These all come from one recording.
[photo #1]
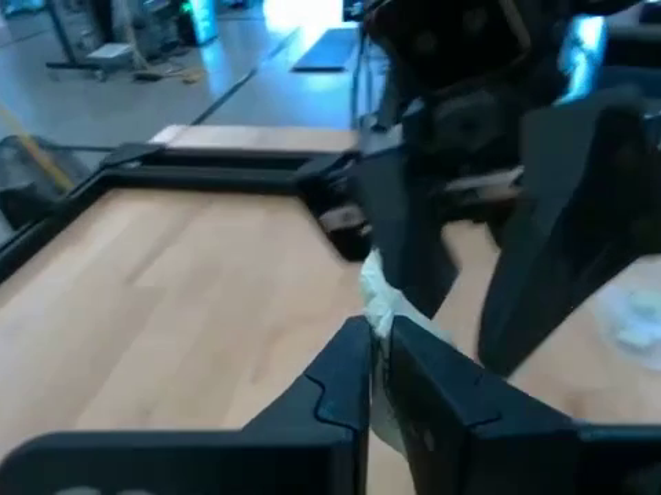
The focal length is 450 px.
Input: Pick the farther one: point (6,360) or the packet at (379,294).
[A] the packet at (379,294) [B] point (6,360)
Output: [B] point (6,360)
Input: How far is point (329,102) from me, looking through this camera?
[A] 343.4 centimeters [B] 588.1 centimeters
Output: [A] 343.4 centimeters
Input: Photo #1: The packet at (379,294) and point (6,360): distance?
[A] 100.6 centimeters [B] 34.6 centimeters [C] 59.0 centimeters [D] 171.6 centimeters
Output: [B] 34.6 centimeters
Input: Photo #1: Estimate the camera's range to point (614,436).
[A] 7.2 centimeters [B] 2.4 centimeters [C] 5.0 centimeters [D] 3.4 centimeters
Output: [D] 3.4 centimeters
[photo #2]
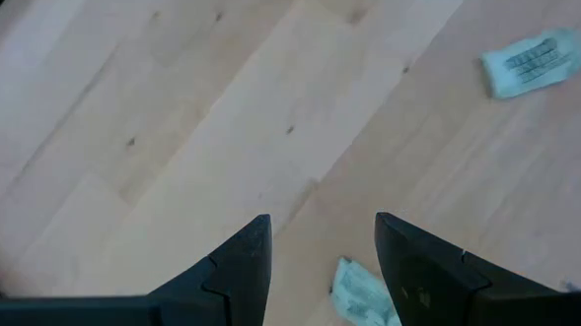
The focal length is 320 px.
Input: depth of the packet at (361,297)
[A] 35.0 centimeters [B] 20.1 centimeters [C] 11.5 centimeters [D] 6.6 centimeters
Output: [B] 20.1 centimeters
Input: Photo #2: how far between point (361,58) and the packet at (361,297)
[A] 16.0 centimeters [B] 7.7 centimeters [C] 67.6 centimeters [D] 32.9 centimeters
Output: [A] 16.0 centimeters
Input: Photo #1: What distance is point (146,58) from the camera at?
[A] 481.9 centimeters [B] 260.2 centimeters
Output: [A] 481.9 centimeters
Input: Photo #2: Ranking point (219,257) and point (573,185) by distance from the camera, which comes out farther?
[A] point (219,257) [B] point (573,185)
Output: [B] point (573,185)
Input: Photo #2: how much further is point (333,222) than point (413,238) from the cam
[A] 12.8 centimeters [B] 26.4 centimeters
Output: [A] 12.8 centimeters
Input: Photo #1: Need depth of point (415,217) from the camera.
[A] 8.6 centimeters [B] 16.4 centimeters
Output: [B] 16.4 centimeters
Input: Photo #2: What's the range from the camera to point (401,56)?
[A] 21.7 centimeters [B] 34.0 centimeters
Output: [A] 21.7 centimeters
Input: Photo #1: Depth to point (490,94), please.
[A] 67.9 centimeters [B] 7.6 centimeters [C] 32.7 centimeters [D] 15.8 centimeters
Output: [D] 15.8 centimeters
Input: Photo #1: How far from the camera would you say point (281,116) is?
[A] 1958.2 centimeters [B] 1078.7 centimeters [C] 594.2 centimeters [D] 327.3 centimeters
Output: [D] 327.3 centimeters
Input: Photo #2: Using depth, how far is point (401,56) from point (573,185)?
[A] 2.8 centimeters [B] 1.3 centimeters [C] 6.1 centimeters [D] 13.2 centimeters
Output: [D] 13.2 centimeters
